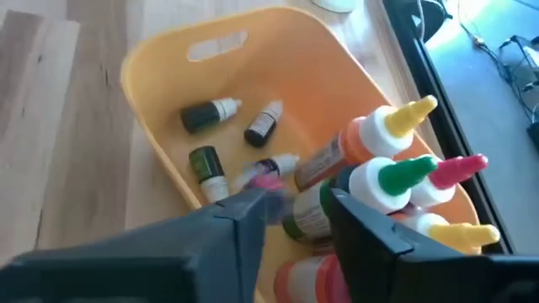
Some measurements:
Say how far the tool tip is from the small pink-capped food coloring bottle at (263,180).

8.9 cm.

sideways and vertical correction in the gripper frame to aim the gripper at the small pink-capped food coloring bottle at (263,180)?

1.9 cm to the left, 3.2 cm down.

